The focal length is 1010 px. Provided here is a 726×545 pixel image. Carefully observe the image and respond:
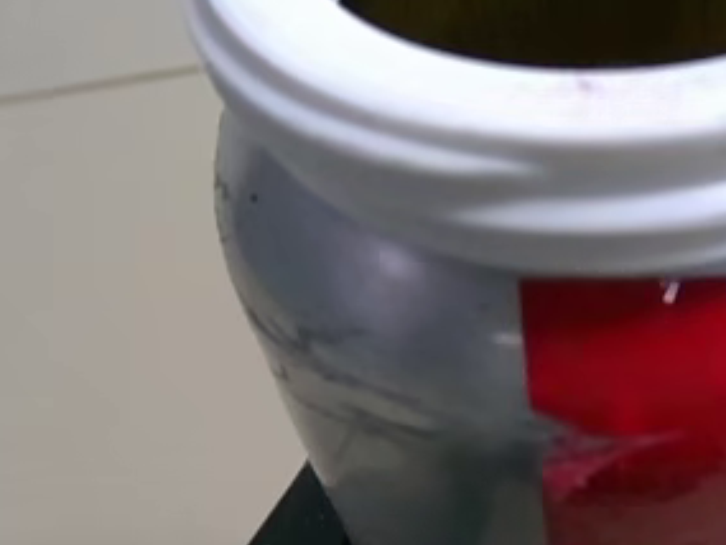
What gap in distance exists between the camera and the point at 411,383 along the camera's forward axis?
0.057m

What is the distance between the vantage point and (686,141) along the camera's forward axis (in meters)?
0.044

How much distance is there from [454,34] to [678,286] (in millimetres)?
35

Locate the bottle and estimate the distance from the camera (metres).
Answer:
[620,360], 0.052 metres

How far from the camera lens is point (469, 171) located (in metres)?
0.047

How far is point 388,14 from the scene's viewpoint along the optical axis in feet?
0.247

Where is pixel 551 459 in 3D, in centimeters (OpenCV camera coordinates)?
(1.1, 1.1, 5.6)

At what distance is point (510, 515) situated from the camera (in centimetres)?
6.1

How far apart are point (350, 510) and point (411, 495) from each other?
1.1cm

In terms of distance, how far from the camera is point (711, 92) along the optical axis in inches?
1.77

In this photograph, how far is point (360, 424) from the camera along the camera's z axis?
63 mm

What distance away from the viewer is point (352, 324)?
58 mm

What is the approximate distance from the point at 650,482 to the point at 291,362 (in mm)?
24

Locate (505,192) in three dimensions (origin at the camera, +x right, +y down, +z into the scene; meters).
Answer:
(0.007, -0.004, 0.047)
